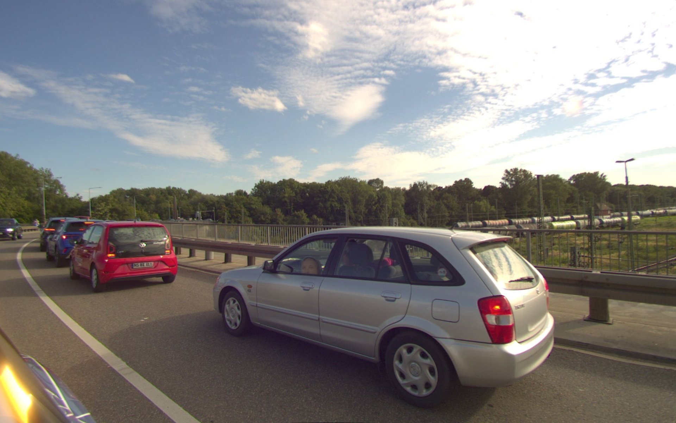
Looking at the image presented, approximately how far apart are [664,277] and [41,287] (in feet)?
36.9

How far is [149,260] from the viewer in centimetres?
756

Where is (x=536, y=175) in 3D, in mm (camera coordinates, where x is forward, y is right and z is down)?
(53808, 31200, -5128)

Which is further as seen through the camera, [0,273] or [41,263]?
[41,263]

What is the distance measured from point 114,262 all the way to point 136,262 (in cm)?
40

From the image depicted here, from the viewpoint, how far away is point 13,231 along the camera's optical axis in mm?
27167

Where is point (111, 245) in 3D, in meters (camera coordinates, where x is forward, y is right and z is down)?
(7.33, -4.62, 0.70)

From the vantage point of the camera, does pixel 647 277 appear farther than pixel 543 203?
No

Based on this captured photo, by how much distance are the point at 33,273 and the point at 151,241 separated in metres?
5.51

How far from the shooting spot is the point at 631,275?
413 centimetres

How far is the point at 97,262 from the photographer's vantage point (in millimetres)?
7085

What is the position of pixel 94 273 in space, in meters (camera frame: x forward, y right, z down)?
(7.25, -4.91, 1.26)

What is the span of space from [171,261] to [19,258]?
11356 millimetres

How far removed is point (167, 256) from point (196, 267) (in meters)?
2.98

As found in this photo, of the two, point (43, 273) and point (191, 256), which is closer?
point (43, 273)

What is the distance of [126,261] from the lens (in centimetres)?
727

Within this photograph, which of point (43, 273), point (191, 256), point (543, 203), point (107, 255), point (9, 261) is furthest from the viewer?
point (543, 203)

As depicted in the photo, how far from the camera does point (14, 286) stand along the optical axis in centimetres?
809

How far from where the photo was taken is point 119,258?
288 inches

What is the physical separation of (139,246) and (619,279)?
8312mm

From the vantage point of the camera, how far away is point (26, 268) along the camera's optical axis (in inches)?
455

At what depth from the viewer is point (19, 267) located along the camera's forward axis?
468 inches

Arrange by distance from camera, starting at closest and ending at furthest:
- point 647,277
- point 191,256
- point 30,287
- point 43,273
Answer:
point 647,277 < point 30,287 < point 43,273 < point 191,256
